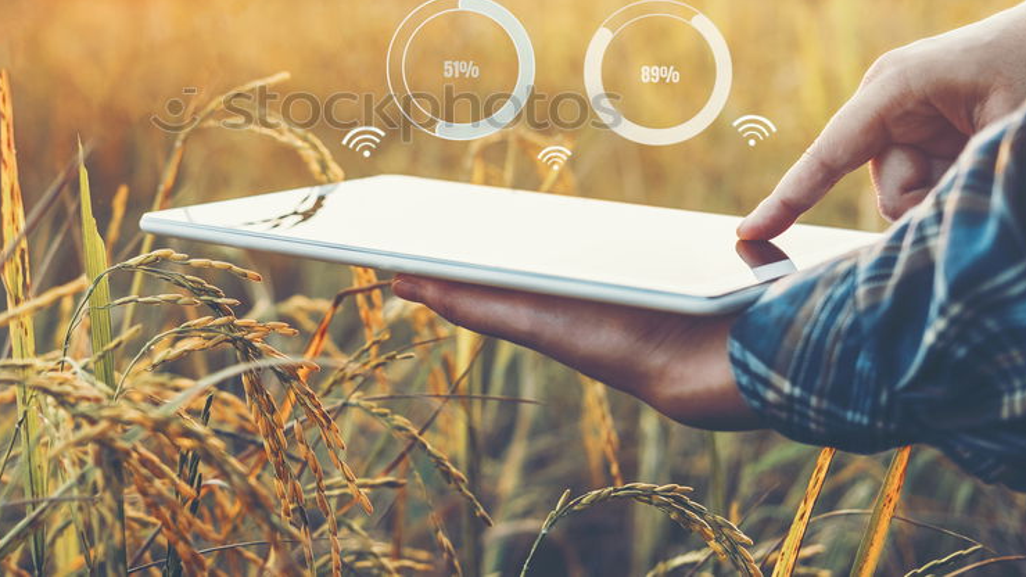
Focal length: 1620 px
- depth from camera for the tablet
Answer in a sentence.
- The tablet is at a depth of 52.9 centimetres.
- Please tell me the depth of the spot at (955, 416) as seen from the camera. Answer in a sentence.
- Looking through the camera, the spot at (955, 416) is about 40.9 centimetres away.
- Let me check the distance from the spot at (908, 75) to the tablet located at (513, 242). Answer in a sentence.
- From the spot at (908, 75) to the tablet located at (513, 242) it is 14.6 centimetres.
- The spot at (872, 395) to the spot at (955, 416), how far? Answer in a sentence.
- The direct distance between the spot at (872, 395) and the spot at (955, 416) works out to 2.1 centimetres.
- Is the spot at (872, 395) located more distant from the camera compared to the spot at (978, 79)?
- nope
